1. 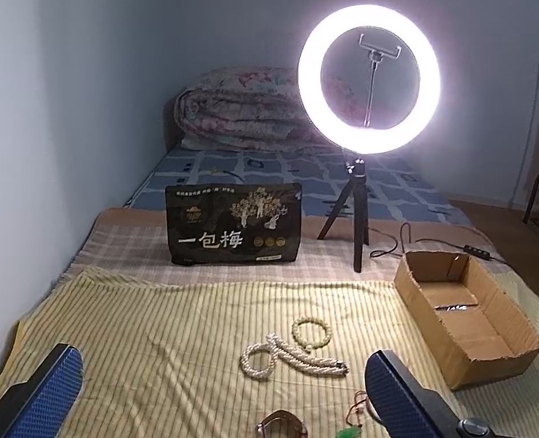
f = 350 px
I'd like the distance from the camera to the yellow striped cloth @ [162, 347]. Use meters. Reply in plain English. Estimated at 0.43 m.
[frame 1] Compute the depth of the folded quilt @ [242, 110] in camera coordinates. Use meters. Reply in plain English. The folded quilt @ [242, 110] sits about 1.30 m away.
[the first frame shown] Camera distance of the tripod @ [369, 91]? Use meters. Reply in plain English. The tripod @ [369, 91] sits about 0.57 m away.
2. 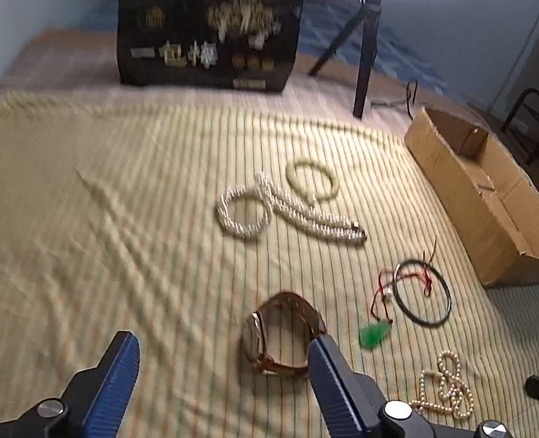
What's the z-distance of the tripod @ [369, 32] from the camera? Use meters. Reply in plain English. I'd say 0.46 m.
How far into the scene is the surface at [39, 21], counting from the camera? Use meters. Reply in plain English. 0.47 m, roughly.
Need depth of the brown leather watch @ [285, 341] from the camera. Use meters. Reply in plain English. Estimated at 0.24 m.
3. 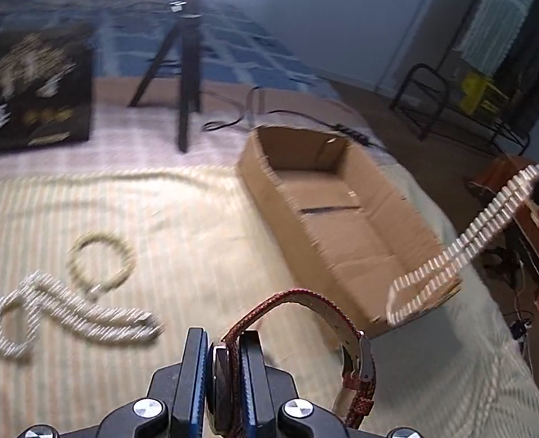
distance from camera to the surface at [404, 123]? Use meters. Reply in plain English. It's roughly 1.97 m from the lens.
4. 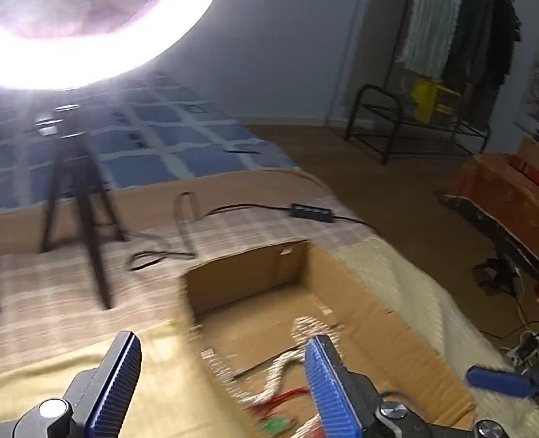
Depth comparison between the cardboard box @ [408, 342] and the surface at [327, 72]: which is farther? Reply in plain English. My answer is the surface at [327, 72].
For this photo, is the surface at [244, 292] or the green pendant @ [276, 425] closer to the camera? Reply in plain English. The closer one is the green pendant @ [276, 425].
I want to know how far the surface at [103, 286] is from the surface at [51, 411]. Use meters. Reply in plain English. About 0.29 m, straight-line.
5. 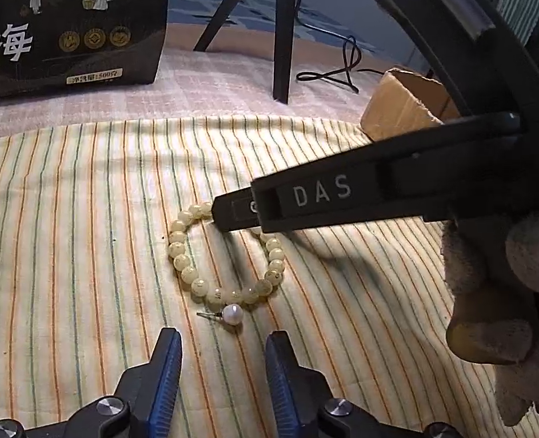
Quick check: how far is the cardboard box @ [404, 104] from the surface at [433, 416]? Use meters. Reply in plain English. It's about 0.22 m.
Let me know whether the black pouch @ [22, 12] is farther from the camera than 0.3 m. no
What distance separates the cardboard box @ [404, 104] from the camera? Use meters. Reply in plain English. Approximately 0.26 m.
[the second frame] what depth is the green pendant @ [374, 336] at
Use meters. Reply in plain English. It's 0.26 m away.
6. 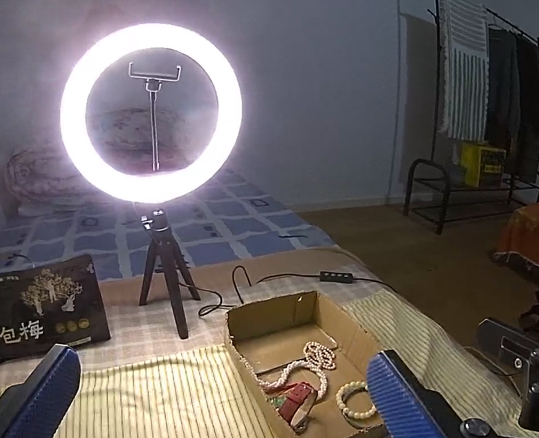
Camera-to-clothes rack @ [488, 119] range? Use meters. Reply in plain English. The clothes rack @ [488, 119] sits about 2.10 m away.
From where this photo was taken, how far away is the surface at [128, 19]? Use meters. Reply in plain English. The surface at [128, 19] sits about 1.42 m away.
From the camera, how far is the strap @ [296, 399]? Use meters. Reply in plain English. About 0.34 m from the camera.
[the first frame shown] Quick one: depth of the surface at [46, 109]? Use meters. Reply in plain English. 0.48 m.
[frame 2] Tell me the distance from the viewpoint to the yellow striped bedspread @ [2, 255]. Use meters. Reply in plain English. It's about 0.22 m away.
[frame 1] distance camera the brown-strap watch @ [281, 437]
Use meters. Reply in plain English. 0.34 m.
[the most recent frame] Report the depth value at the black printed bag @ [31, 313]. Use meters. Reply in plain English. I'd estimate 0.43 m.
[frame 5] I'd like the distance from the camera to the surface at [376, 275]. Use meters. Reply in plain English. I'd say 0.19 m.
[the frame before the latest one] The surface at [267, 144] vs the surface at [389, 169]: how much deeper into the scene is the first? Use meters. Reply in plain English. Close to 0.16 m.
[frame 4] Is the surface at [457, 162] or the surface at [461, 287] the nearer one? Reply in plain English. The nearer one is the surface at [461, 287].
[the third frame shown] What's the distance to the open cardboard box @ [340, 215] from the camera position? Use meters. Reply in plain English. About 0.44 m from the camera.
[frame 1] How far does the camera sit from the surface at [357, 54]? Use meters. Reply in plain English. It's roughly 0.55 m from the lens.
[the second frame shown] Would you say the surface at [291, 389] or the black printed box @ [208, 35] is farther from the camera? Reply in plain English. The black printed box @ [208, 35], by depth.
